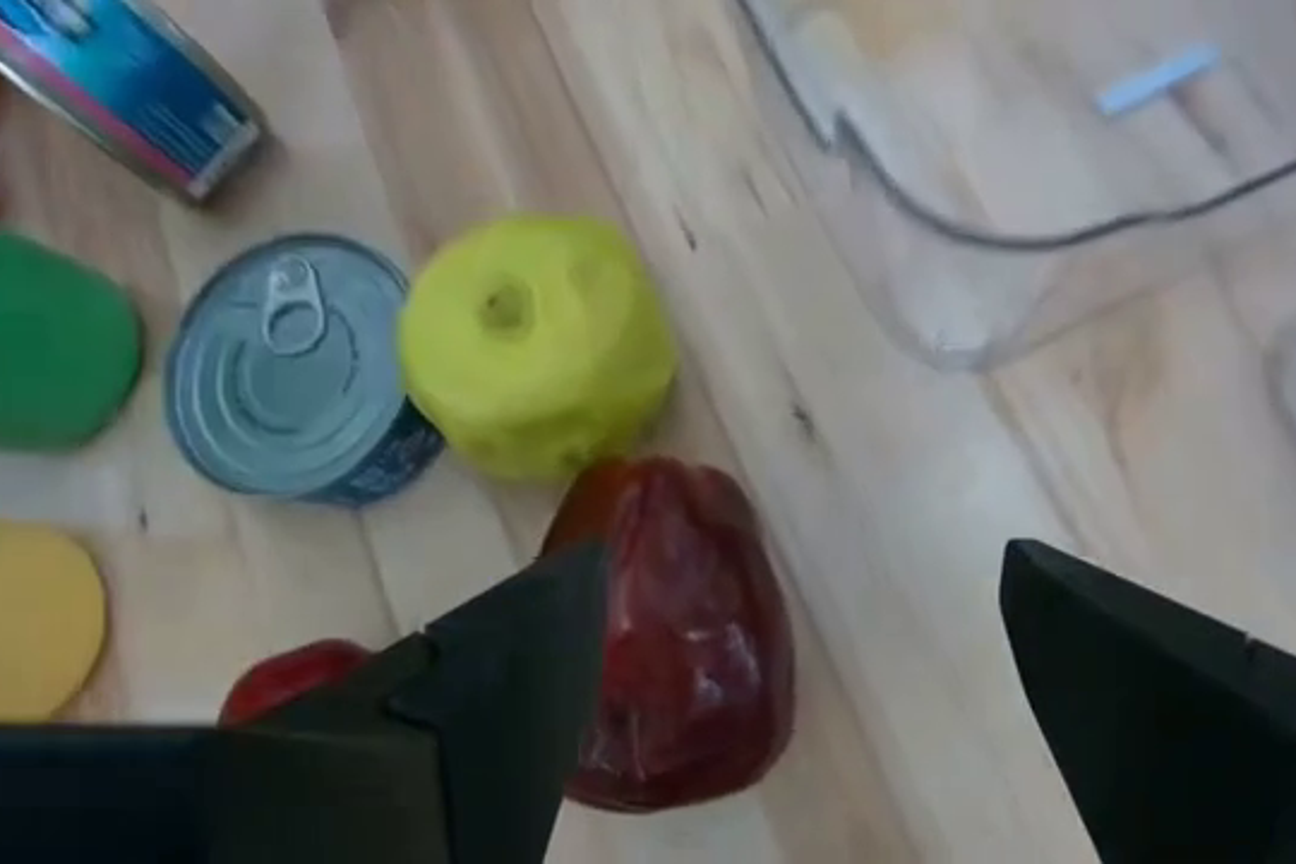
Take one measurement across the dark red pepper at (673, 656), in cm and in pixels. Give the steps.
Real size ≈ 7.9 cm
Opposite edges: (656, 460), (687, 802)
Size in pixels = √((687 − 656)² + (802 − 460)²) = 343 px
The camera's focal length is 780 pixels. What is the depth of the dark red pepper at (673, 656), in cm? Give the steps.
Depth = focal length × real size ÷ size in pixels = 780 × 7.9 ÷ 343 = 18.0 cm
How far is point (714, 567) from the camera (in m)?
0.186
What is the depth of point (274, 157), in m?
0.298
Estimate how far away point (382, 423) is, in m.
0.232
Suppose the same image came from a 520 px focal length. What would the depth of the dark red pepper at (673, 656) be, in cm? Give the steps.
Depth = focal length × real size ÷ size in pixels = 520 × 7.9 ÷ 343 = 12.0 cm
